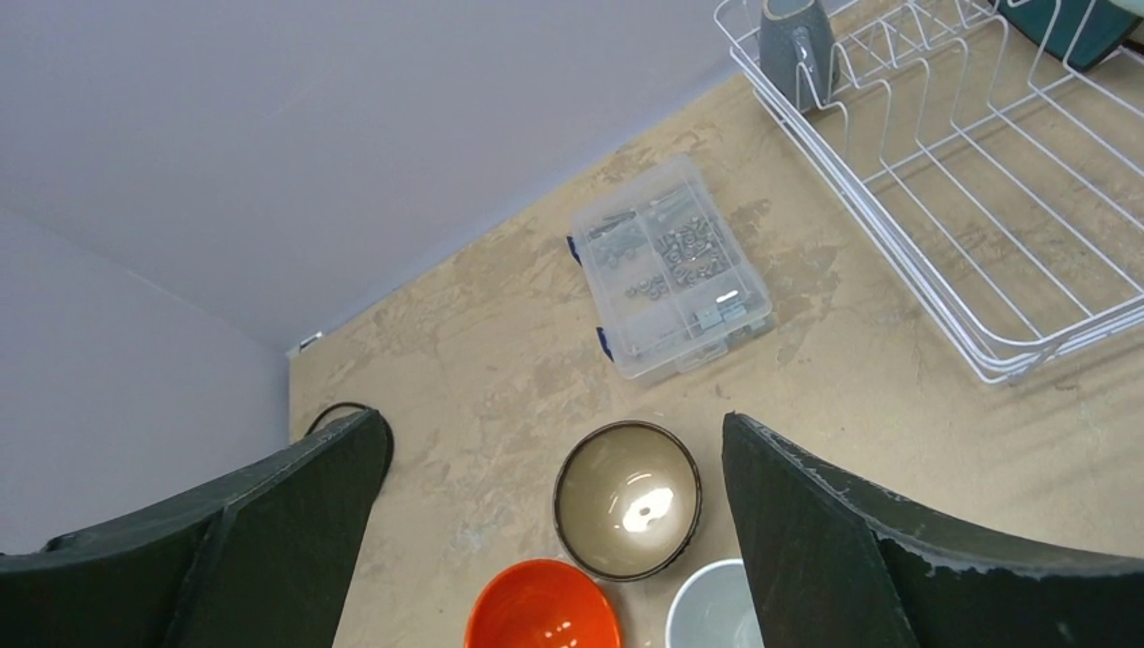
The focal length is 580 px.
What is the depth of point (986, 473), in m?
0.373
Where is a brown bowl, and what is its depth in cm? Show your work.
Pixel: (629, 492)
Endpoints: (553, 501), (700, 501)
Size in the image = 700 - 553 = 147 px
Physical size ≈ 11.2 cm
Distance from the camera = focal length * physical size / size in the image = 580 * 11.2 / 147 = 44.2 cm
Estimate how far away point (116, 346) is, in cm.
58.2
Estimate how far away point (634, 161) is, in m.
0.656
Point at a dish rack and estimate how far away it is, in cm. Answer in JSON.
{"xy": [970, 142], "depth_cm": 47.9}
